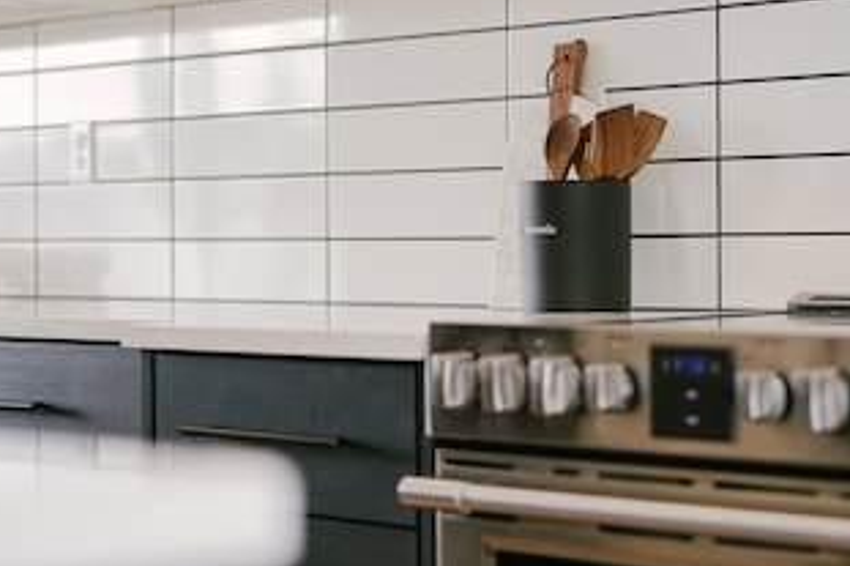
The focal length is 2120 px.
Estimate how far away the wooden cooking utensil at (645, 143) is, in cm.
278.5
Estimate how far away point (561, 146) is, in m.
2.781
